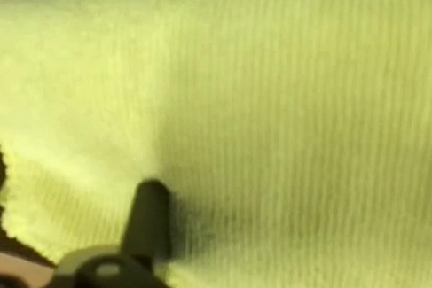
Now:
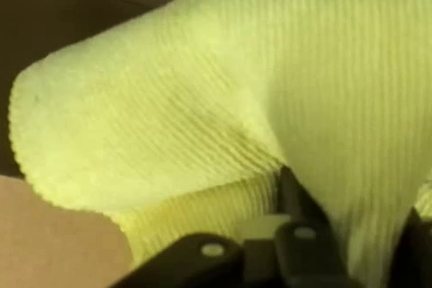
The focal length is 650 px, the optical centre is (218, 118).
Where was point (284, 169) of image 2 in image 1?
moved
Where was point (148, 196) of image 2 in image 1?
out of view
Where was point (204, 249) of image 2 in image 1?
on the gripper
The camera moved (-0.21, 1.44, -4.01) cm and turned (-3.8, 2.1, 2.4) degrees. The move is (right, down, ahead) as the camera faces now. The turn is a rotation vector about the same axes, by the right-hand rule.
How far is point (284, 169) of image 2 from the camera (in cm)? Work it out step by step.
In image 1: it moved, so can't triangulate
Estimated depth ≈ 16.3 cm
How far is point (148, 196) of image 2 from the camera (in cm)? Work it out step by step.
In image 1: out of view, so can't triangulate
Estimated depth ≈ 17.7 cm
